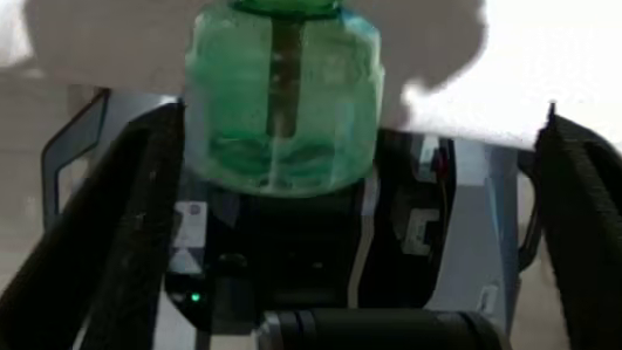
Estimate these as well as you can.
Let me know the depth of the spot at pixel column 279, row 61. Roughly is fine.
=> Approximately 14cm
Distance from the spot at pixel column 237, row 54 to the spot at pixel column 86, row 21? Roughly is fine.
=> Approximately 12cm
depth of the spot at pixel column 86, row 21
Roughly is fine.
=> Approximately 24cm
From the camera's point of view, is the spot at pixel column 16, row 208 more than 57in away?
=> No
